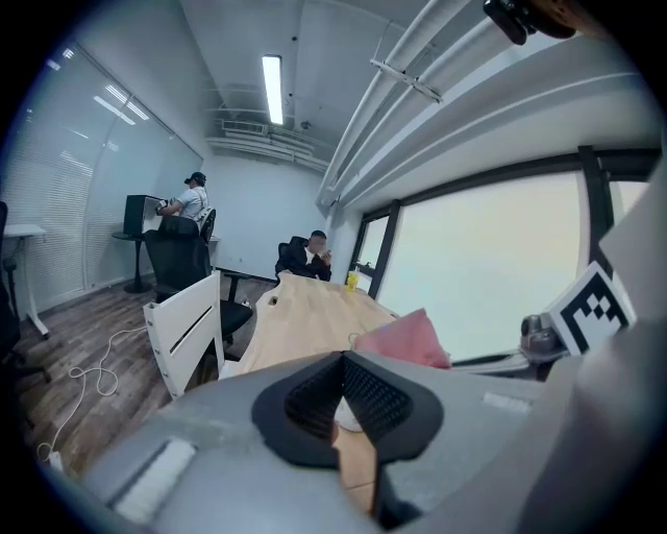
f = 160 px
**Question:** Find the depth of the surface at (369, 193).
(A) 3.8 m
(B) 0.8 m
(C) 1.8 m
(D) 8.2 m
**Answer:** C

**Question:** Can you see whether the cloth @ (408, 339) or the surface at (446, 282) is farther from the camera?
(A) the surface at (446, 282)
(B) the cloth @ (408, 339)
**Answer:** A

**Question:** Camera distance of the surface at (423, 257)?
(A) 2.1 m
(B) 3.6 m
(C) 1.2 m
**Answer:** C

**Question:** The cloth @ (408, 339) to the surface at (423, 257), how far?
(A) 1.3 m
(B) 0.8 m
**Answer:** A

